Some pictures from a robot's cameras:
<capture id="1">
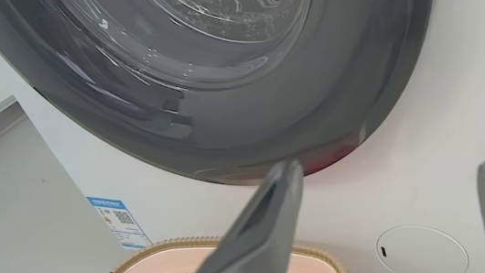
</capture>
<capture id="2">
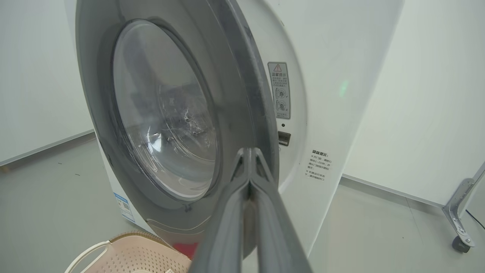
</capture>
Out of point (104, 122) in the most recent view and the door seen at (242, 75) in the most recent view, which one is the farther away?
Looks like point (104, 122) in the most recent view.

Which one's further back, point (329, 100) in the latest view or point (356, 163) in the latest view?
Farther: point (356, 163) in the latest view

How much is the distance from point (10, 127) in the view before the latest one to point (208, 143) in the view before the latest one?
I'd say 0.978 m.

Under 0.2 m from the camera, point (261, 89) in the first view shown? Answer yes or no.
no

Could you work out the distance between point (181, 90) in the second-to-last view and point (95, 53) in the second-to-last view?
~0.093 m

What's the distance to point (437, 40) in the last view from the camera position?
About 0.531 m.

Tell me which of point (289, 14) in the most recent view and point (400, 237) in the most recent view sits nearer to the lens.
That would be point (289, 14) in the most recent view.

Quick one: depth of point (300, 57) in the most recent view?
0.210 m from the camera.

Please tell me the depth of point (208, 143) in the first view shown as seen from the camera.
0.433 m or so.

